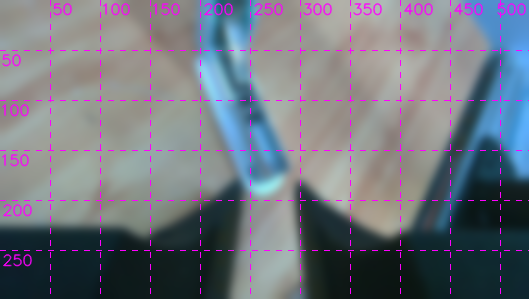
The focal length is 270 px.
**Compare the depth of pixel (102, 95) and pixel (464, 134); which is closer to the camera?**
Pixel (102, 95).

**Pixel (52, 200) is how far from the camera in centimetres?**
Estimated at 13.7 centimeters.

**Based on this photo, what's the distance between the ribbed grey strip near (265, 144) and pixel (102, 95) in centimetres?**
It comes to 10.1 centimeters.

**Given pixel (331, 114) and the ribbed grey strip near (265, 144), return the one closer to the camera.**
It looks like the ribbed grey strip near (265, 144) is nearer.

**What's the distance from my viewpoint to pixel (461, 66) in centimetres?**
The depth is 35.9 centimeters.

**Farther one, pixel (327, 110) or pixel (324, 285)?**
Pixel (327, 110) is farther.

